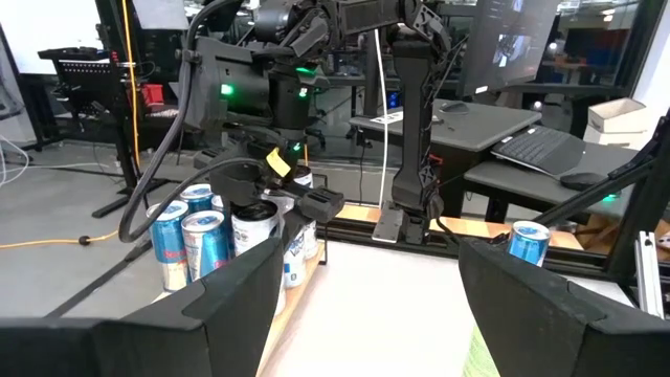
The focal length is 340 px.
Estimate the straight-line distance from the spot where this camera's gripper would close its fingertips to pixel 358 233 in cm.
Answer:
62.2

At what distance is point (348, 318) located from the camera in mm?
513

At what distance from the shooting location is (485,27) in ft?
2.561

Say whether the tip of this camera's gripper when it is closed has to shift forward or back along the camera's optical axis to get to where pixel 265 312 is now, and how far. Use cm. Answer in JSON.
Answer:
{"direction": "back", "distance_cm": 2.1}

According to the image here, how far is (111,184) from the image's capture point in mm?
3111

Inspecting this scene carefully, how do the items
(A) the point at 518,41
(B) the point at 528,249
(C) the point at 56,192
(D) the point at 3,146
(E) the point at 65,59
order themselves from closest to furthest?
1. (B) the point at 528,249
2. (A) the point at 518,41
3. (E) the point at 65,59
4. (C) the point at 56,192
5. (D) the point at 3,146

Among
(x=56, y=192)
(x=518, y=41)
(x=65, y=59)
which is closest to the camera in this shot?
(x=518, y=41)

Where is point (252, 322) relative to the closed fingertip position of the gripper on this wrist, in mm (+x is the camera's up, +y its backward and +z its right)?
(-12, 30, -30)

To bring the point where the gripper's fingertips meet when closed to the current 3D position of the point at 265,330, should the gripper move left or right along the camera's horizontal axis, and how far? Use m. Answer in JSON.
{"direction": "left", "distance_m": 0.029}

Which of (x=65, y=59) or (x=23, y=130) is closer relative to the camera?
(x=65, y=59)

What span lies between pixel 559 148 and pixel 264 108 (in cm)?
104.5

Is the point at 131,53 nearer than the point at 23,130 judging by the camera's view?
Yes

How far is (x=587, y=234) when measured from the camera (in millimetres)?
740

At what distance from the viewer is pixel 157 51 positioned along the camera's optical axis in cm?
282.9

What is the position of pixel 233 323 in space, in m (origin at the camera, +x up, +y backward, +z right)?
(-0.027, -0.069, -0.021)

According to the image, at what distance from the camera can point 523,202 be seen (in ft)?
2.701

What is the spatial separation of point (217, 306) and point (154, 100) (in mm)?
2763

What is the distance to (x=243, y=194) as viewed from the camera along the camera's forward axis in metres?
0.382

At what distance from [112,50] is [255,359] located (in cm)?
258.5

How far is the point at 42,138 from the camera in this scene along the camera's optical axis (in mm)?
3710

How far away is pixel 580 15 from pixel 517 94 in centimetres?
94.3

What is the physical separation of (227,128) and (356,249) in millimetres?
419

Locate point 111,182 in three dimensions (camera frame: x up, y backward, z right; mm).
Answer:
(83, -3160, -2132)

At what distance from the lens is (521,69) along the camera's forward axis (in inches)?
41.58

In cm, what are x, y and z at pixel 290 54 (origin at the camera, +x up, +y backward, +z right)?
(12.8, -31.7, -4.5)

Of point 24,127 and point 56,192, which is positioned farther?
point 24,127

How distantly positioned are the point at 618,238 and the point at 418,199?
0.347 meters
